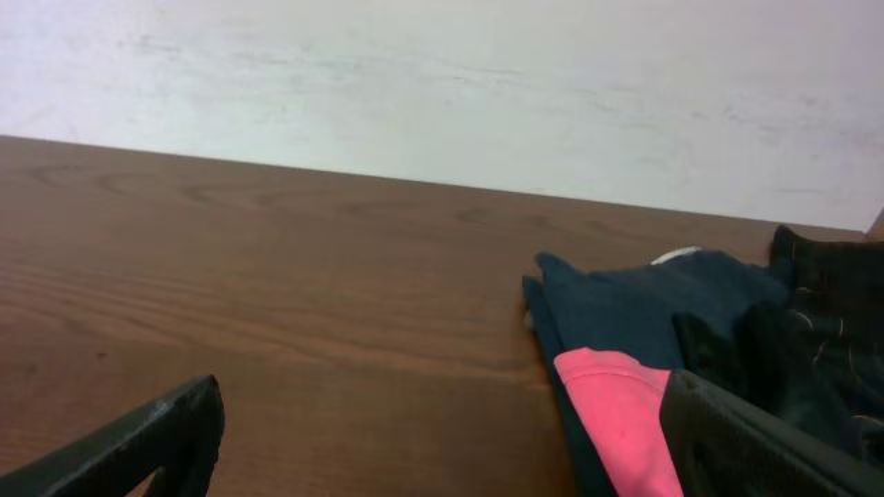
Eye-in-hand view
How far are the fingers' ends from the black jersey at (815,325) in cm? Round it. Format: JSON

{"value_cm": 35}

